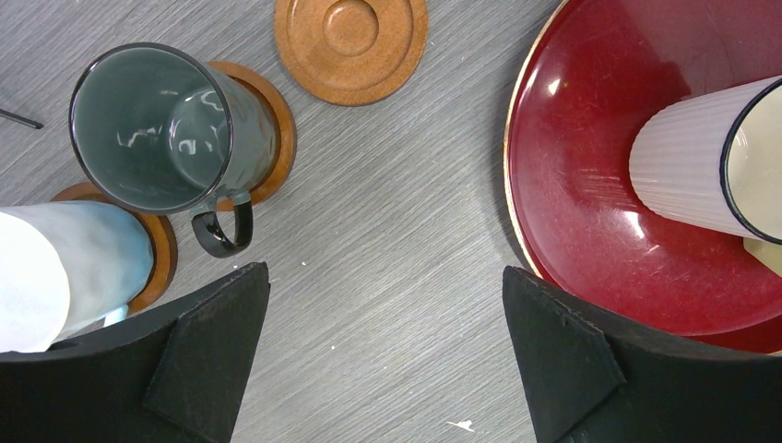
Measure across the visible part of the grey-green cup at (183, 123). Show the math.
Physical span: about 8.7 cm
Endpoints: (137, 210), (213, 68)
Span in the image = sqrt((213 - 137)^2 + (210 - 68)^2) = 161 px
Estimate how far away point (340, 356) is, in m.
0.33
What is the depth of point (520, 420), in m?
0.33
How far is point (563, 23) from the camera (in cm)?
27.1
